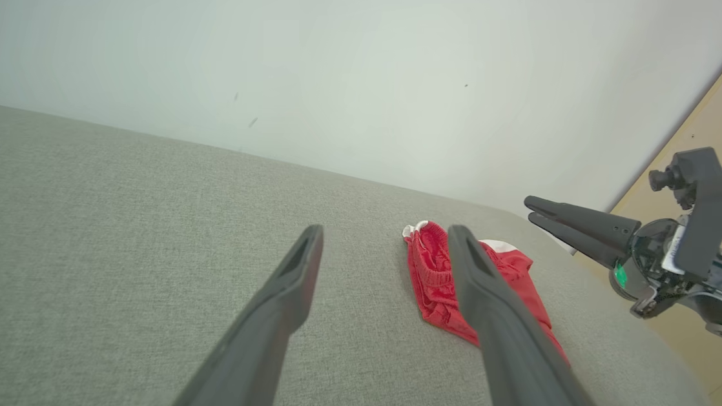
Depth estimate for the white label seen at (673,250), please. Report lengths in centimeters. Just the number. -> 18.0
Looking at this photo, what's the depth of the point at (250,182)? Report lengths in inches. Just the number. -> 14.1
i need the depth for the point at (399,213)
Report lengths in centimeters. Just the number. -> 42.9
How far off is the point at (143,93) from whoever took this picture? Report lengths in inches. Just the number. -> 18.2
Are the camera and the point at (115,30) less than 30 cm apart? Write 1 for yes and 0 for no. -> 0
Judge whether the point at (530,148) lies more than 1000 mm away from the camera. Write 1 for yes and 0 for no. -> 0
